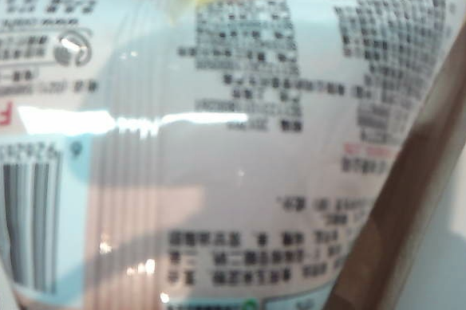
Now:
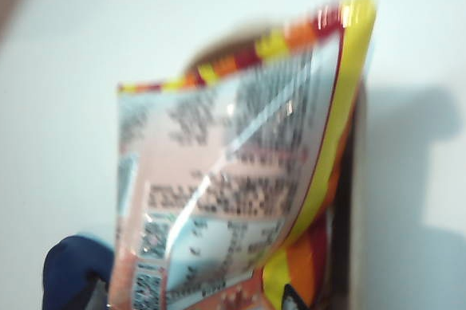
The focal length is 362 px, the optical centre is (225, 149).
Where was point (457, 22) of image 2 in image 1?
out of view
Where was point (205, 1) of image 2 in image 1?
out of view
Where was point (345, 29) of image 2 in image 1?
out of view
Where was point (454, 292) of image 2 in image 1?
out of view
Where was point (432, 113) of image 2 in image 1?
out of view
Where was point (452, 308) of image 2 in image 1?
out of view
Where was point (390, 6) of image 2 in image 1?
out of view
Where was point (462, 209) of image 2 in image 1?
out of view
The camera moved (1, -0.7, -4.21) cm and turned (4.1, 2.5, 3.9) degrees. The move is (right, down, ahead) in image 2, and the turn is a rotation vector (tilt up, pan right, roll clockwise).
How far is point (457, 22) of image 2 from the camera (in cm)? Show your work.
Match in image 1: out of view, so can't triangulate
Depth ~ 16.6 cm
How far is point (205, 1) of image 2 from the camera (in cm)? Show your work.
Match in image 1: out of view, so can't triangulate
Depth ~ 26.0 cm
